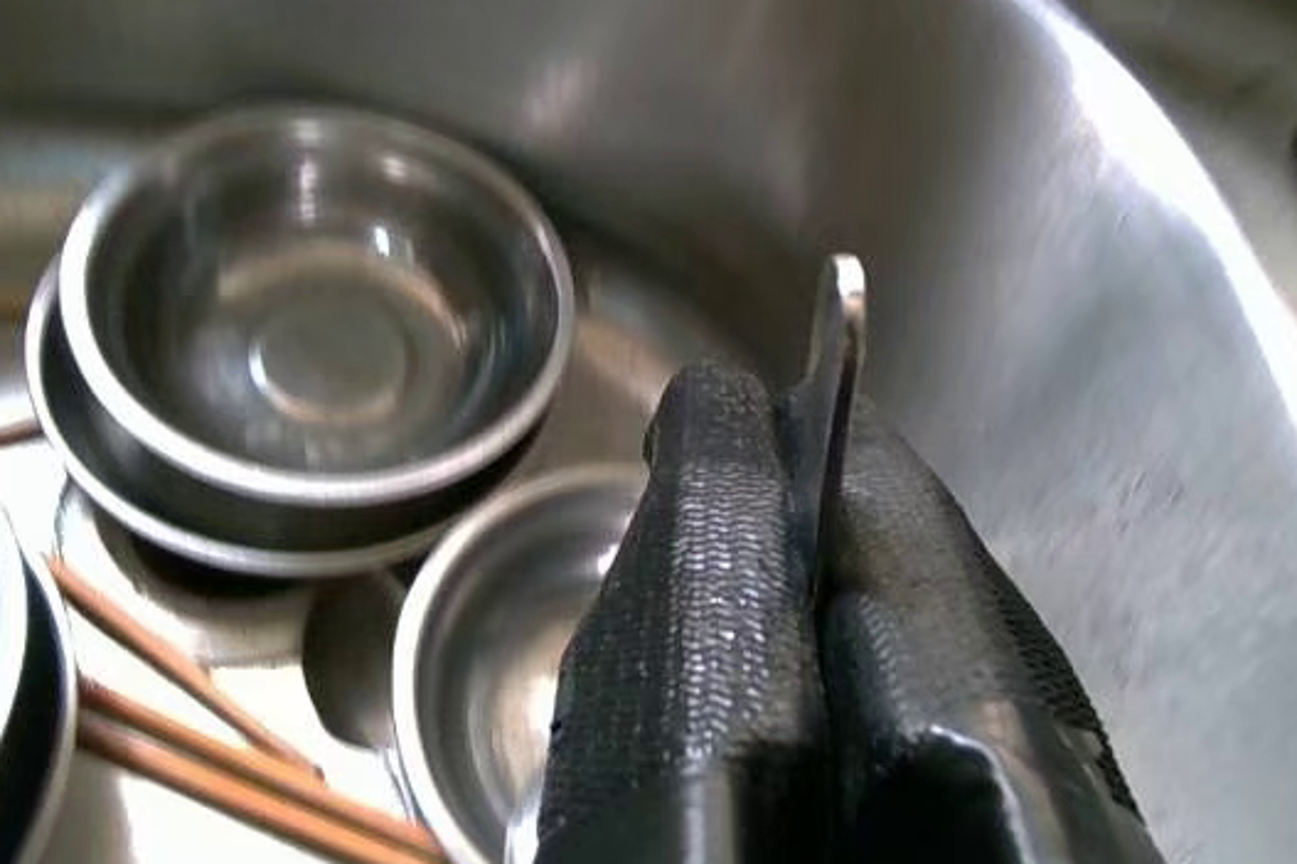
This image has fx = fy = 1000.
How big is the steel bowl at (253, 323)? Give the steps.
Real size ≈ 15.9 cm
Opposite edges: (62, 323), (572, 323)
Apparent size = 572 − 62 = 510 px
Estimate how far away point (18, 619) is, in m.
0.239
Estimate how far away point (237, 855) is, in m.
0.261
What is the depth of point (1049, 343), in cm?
25.4
